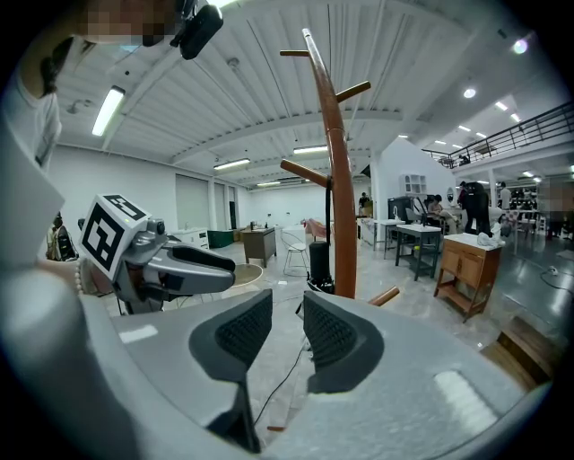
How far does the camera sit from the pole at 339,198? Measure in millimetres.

The depth is 184 millimetres.

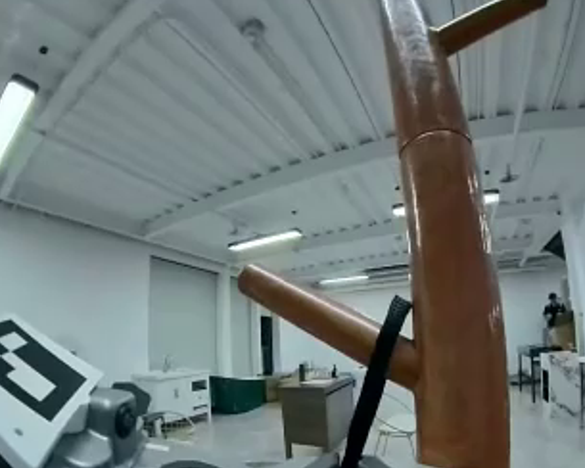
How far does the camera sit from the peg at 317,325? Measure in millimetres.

The depth is 109 millimetres.

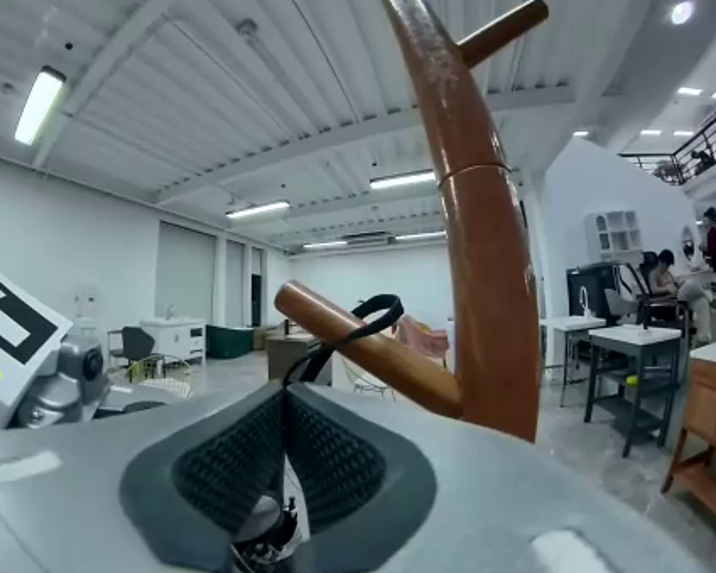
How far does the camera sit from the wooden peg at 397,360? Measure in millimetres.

The depth is 120 millimetres.

